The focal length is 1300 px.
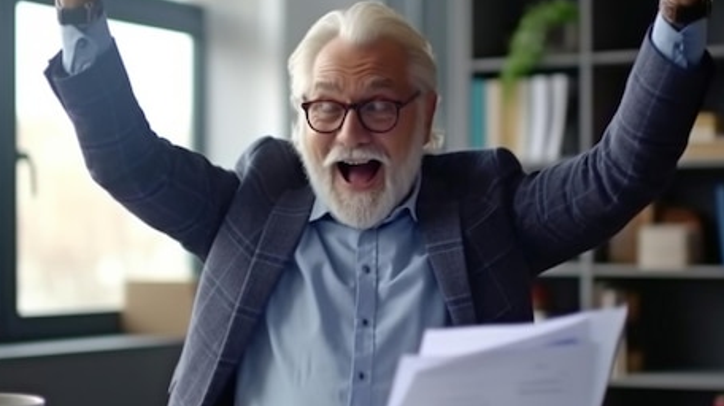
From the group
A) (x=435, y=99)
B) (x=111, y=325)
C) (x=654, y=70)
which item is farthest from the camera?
(x=111, y=325)

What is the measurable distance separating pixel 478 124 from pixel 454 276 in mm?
2086

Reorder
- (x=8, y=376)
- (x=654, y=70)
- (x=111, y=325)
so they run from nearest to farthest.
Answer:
1. (x=654, y=70)
2. (x=8, y=376)
3. (x=111, y=325)

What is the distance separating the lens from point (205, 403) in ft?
6.17

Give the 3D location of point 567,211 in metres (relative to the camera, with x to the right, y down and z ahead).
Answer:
(0.31, 0.01, 1.98)

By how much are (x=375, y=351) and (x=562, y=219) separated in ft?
1.16

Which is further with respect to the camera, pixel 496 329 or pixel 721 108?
pixel 721 108

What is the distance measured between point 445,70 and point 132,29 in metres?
1.05

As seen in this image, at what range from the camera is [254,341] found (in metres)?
1.96

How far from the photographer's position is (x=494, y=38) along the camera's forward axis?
13.5 ft

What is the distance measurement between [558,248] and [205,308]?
549mm

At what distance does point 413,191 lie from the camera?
80.3 inches

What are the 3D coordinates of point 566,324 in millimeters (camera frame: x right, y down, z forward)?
(176, 105, 1121)

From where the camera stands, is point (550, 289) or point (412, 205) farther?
point (550, 289)

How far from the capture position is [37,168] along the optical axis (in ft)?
13.1

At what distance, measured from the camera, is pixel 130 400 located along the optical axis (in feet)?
12.9

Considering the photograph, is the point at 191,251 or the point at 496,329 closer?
the point at 496,329

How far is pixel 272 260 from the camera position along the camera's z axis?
6.42 feet

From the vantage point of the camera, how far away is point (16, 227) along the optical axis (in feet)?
12.8

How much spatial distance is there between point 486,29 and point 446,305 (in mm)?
2277

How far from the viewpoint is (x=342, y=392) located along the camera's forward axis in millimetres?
1888

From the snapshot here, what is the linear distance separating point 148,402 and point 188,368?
2131mm

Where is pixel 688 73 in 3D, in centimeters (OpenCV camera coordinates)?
(45, -18, 180)
